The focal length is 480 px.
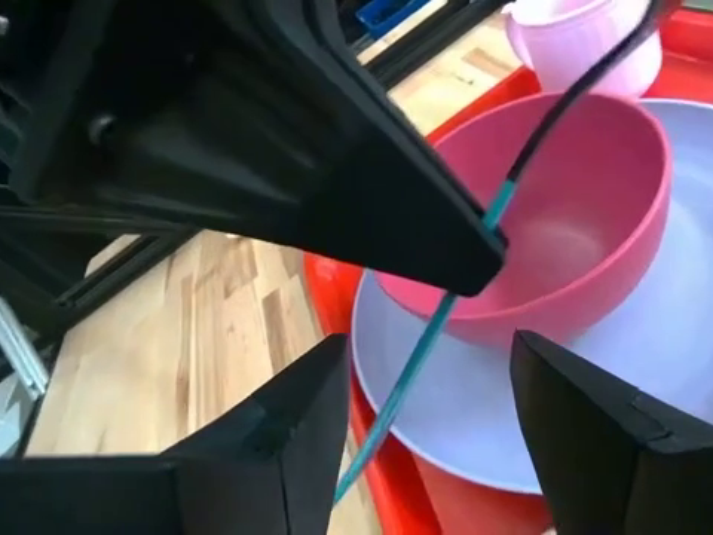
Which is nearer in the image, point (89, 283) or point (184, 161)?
point (184, 161)

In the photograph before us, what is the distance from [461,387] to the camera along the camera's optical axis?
268mm

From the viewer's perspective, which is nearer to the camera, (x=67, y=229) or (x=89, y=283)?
(x=67, y=229)

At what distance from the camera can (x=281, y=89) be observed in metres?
0.076

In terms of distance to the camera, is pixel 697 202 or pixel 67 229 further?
pixel 67 229

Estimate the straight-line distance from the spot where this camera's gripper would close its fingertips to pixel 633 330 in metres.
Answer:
0.177

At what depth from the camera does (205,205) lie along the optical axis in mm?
83

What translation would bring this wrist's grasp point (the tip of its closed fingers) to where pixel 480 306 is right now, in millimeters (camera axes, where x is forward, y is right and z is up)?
(168, 56, -4)

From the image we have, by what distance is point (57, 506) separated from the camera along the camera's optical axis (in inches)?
1.44

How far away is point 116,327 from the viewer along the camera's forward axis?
1.996 feet

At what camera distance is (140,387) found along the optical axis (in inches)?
19.21

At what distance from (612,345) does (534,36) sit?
0.213 m

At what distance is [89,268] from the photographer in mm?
762

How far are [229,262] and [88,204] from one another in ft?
1.573

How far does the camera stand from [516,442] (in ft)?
0.758

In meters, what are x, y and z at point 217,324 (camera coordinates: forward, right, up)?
(0.481, -0.135, -0.056)

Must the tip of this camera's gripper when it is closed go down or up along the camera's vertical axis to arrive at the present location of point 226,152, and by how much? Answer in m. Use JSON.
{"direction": "up", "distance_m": 0.038}

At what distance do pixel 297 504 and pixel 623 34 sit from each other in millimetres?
345

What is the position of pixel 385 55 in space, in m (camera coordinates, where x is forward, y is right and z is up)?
(0.657, 0.041, 0.289)

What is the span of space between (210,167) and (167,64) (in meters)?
0.016

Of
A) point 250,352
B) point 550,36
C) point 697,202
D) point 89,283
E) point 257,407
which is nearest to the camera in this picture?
point 257,407

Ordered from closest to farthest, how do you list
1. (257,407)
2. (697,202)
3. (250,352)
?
(257,407)
(697,202)
(250,352)

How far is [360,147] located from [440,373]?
22.4 cm

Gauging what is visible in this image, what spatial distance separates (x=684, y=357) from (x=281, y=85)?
22.5 cm

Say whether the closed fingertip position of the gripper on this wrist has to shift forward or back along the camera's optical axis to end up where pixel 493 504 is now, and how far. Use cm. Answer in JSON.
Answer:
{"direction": "forward", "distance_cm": 11.9}

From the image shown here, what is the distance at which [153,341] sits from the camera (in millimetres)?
533

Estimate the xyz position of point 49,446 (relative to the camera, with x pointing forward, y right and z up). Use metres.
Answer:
(0.512, -0.317, -0.185)
